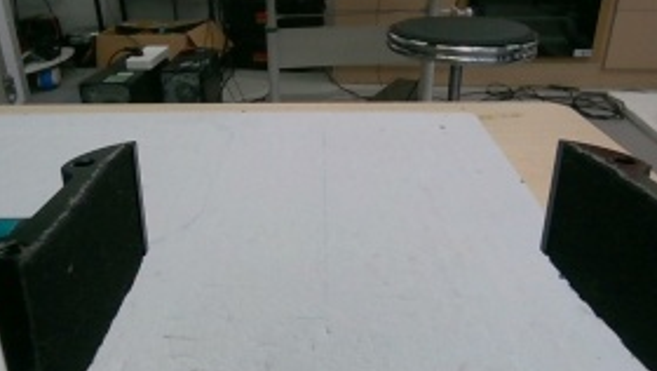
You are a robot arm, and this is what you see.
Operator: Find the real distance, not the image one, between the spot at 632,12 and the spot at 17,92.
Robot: 2.67 meters
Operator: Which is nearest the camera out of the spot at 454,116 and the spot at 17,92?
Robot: The spot at 454,116
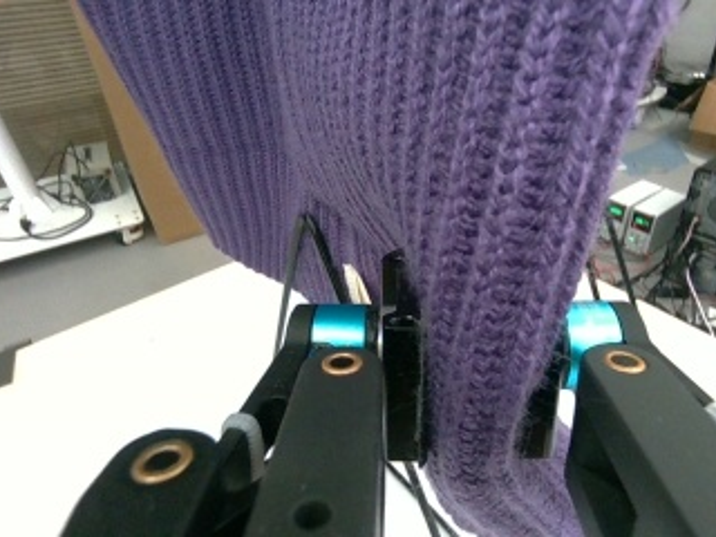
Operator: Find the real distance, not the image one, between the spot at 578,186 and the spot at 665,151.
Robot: 2.56 meters
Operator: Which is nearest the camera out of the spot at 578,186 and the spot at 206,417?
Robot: The spot at 578,186
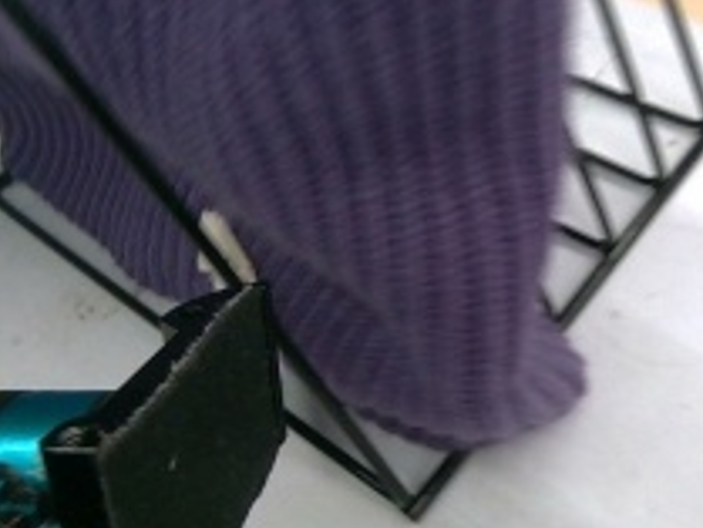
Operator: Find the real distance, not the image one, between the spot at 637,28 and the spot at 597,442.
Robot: 0.17 meters
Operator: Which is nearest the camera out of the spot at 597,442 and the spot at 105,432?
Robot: The spot at 105,432
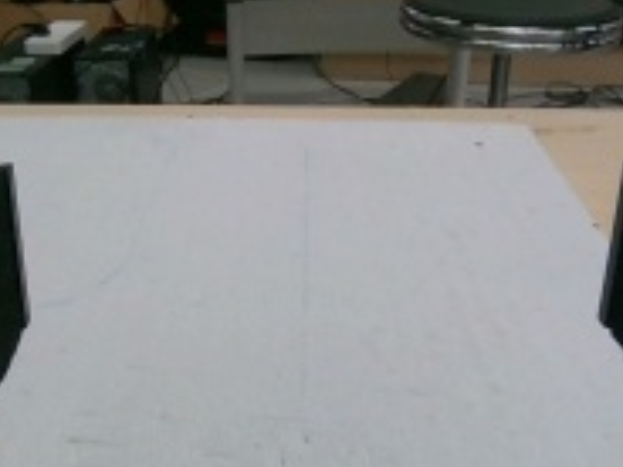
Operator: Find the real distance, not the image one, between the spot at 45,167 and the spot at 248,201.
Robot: 0.11 meters
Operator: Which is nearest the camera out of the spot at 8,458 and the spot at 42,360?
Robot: The spot at 8,458
